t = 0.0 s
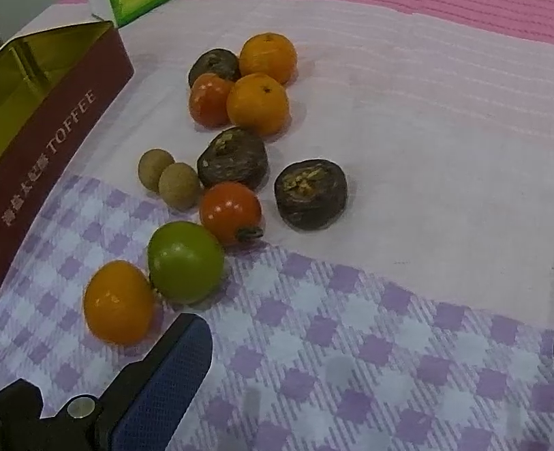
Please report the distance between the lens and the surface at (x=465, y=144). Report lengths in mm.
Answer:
221 millimeters
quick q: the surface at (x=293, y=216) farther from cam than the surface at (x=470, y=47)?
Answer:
no
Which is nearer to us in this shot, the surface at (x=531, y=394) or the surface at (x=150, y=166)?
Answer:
the surface at (x=531, y=394)
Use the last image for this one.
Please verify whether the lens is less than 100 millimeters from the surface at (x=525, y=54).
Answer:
no
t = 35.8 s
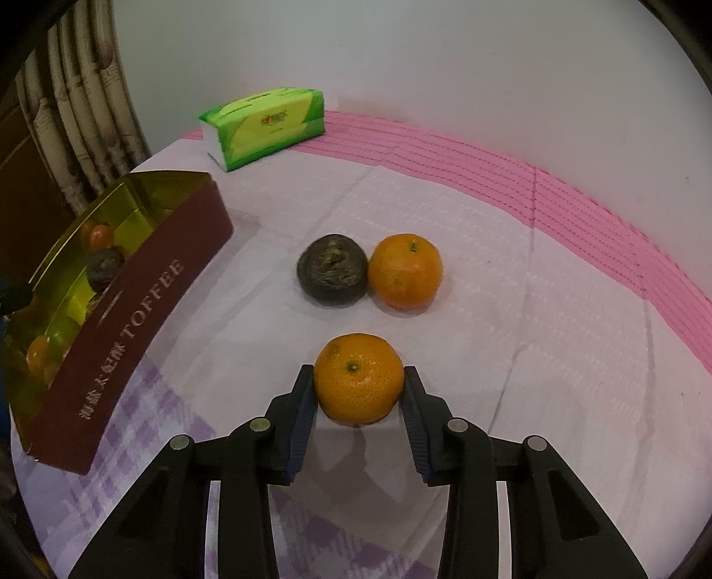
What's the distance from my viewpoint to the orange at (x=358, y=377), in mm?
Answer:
98 millimeters
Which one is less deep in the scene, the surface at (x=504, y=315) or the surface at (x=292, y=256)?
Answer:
the surface at (x=504, y=315)
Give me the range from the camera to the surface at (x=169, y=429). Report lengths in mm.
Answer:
109 millimeters
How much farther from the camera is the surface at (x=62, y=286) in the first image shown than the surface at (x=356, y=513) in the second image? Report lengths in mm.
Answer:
131 millimeters
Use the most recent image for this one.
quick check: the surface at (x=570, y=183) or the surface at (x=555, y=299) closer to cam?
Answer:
the surface at (x=555, y=299)
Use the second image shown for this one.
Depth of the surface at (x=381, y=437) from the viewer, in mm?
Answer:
112 millimeters
